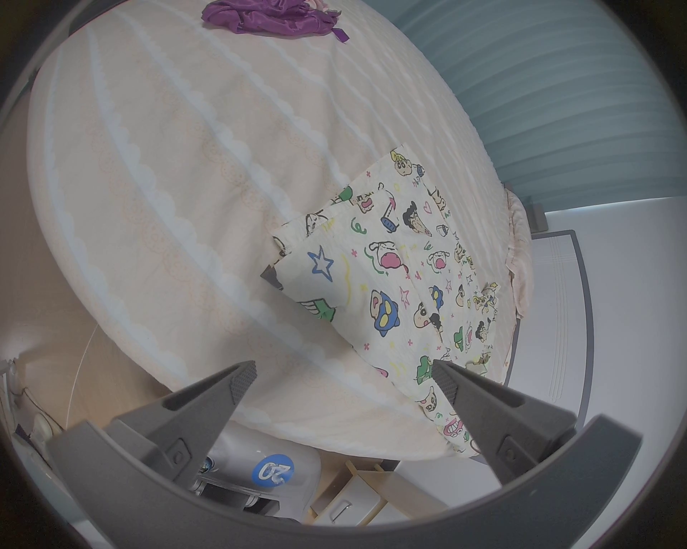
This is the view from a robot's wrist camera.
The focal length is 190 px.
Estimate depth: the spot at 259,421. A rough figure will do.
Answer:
129 mm
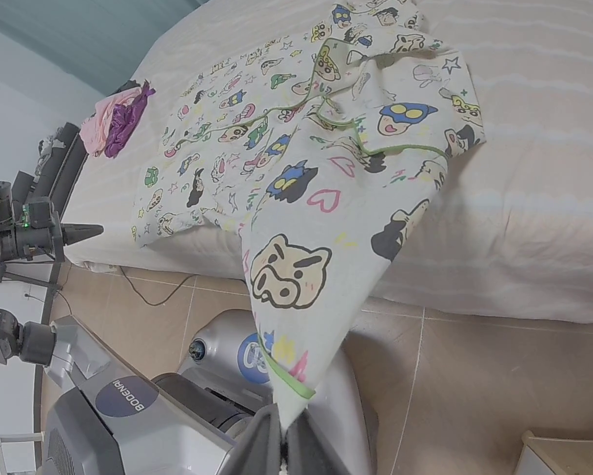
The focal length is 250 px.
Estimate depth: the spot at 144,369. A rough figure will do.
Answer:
901 mm
